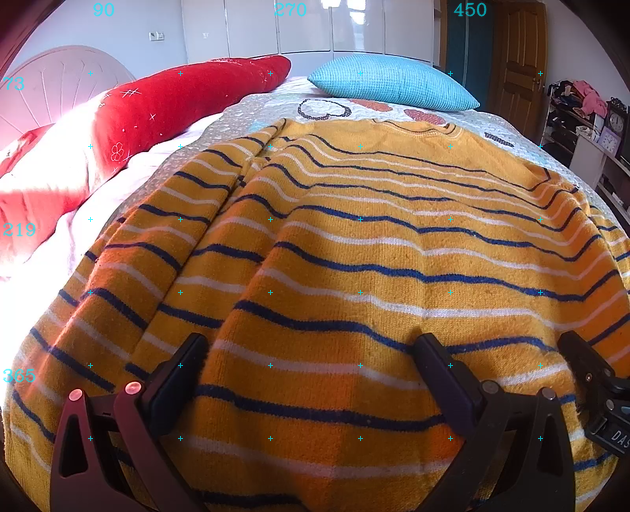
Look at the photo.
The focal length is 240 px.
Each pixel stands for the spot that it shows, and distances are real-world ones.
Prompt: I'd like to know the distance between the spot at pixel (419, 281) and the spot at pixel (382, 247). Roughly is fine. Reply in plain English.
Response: Straight-line distance, the spot at pixel (419, 281) to the spot at pixel (382, 247): 0.03 metres.

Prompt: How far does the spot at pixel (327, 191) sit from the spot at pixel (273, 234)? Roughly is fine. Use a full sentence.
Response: The direct distance between the spot at pixel (273, 234) and the spot at pixel (327, 191) works out to 0.06 metres.

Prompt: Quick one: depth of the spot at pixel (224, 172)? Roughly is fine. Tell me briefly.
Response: The depth of the spot at pixel (224, 172) is 0.19 metres.

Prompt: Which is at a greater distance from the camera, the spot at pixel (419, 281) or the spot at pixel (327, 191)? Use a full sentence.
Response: Out of the spot at pixel (419, 281) and the spot at pixel (327, 191), the one further from the camera is the spot at pixel (327, 191).

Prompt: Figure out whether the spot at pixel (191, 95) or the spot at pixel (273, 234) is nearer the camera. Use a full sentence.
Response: Between the spot at pixel (191, 95) and the spot at pixel (273, 234), the nearer to the camera turns out to be the spot at pixel (273, 234).

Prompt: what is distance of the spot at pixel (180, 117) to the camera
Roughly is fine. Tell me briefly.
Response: The depth of the spot at pixel (180, 117) is 0.40 metres.

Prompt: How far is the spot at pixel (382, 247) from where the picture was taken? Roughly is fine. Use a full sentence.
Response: The distance between the camera and the spot at pixel (382, 247) comes out to 0.13 metres.

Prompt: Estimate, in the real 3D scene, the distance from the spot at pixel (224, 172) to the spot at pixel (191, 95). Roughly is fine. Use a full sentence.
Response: In the real scene, the spot at pixel (224, 172) and the spot at pixel (191, 95) are separated by 0.40 metres, point to point.

